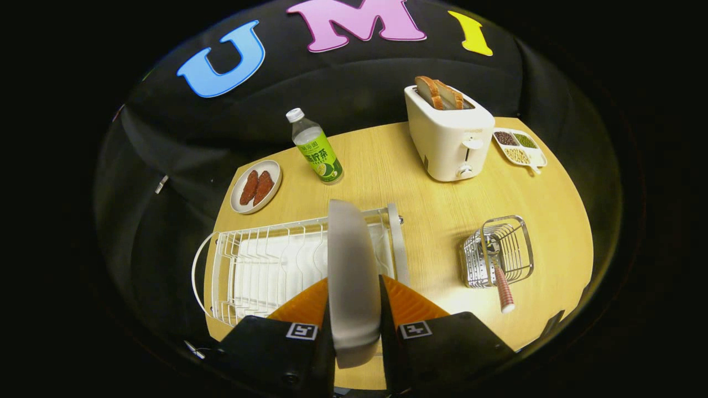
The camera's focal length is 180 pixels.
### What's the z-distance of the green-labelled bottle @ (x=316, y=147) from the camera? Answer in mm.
305mm from the camera.

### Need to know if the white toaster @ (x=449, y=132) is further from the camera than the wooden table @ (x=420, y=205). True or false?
False

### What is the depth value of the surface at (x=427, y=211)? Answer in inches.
Looks like 12.6in.

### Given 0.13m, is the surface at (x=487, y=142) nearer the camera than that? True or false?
False

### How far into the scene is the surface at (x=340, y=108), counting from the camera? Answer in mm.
I'd say 465mm.

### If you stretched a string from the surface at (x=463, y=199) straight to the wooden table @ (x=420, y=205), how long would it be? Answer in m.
About 0.090m apart.

